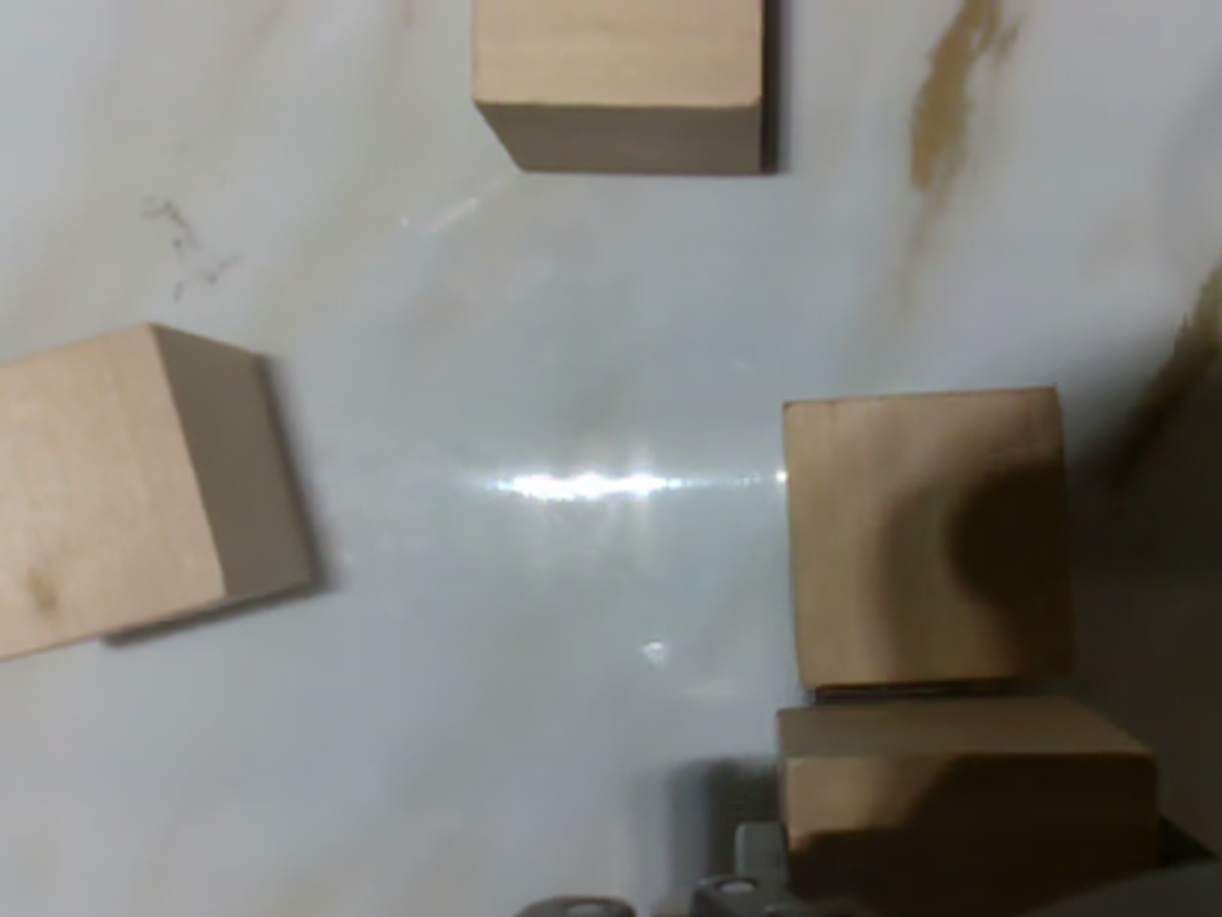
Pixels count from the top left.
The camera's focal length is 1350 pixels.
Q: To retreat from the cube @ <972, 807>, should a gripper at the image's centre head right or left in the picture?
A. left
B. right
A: A.
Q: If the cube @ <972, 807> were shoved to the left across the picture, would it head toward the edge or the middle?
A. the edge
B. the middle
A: B.
